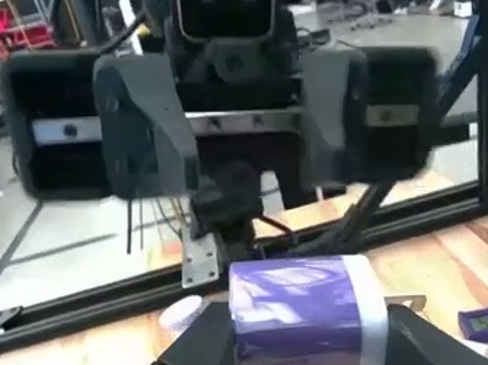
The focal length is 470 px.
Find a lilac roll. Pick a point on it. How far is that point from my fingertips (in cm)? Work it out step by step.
Where the fingertips would meet: pixel (323, 325), depth ≈ 11.0 cm
Lilac roll: pixel (297, 333), depth ≈ 9.0 cm
Forward = object depth − fingertip depth = 9.0 − 11.0 = -2.0 cm
Right of the fingertips ≈ -0.7 cm
Down from the fingertips ≈ -0.2 cm
Distance = √(forward² + right² + down²) = √((-2.0)² + (-0.7)² + (-0.2)²) = 2.1 cm
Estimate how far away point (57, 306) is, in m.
0.64
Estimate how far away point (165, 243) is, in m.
0.74
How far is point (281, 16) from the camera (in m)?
0.21
